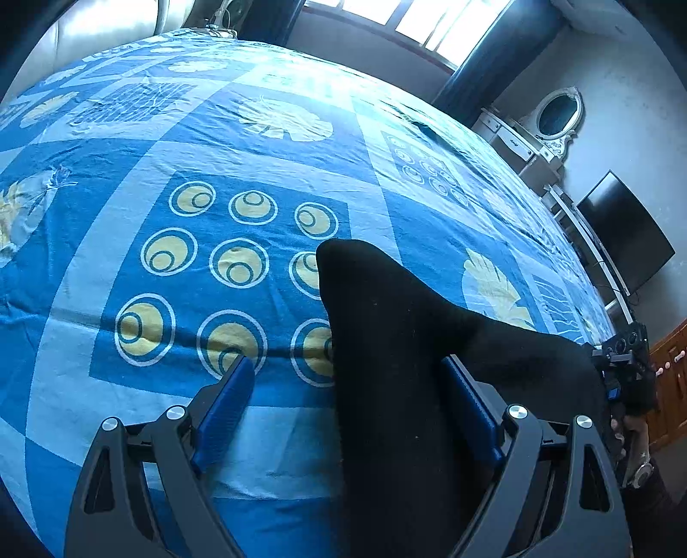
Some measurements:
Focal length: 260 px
1. Give the depth of the blue patterned bedspread @ [214, 142] relative to the camera. A rough figure will do.
200mm
2. What's the camera depth reading for point [384, 395]? A rough figure will do.
94mm
3. Point [159, 316] — depth? A rough figure will do.
106mm
4. Order point [370, 471] and point [191, 250] by distance to the camera: which is closest?
Point [370, 471]
5. Give me the depth of point [211, 437]. A rough figure will do.
66mm
6. What's the depth of point [189, 420] in this frame? A rough figure will do.
65mm
7. Can you tell how far point [264, 71] is from the camera? A rough figure will do.
420mm
